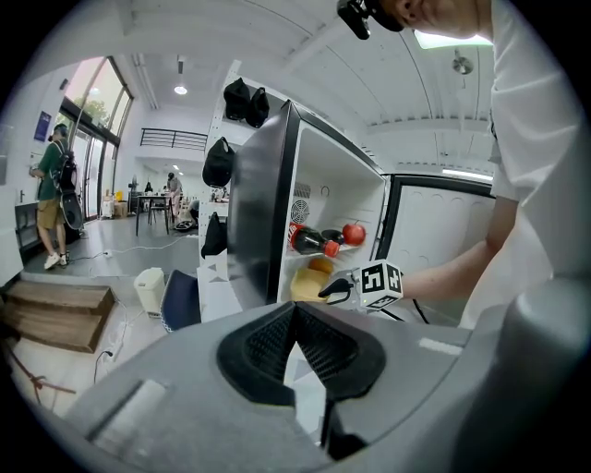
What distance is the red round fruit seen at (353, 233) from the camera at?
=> About 43.4 centimeters from the camera.
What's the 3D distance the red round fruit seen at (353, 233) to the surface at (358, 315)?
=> Roughly 39.7 centimeters in a straight line.
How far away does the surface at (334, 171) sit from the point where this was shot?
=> It's roughly 40.3 centimeters from the lens.
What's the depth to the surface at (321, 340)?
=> Close to 7.1 centimeters.
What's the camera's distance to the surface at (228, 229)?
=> Its depth is about 45.3 centimeters.
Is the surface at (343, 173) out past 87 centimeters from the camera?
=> Nope.
